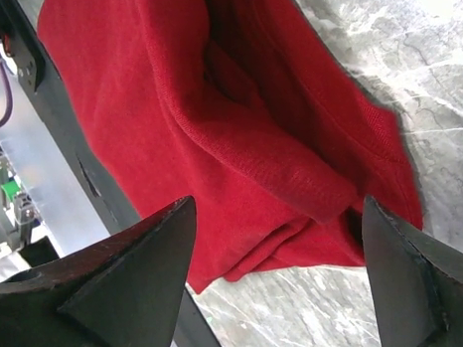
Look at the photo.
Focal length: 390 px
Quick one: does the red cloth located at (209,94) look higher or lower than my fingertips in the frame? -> Higher.
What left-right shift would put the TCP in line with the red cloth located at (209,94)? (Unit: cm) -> Left by 3.1 cm.
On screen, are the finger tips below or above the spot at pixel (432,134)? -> Below.
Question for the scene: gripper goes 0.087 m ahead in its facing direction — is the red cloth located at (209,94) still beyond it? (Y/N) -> N.
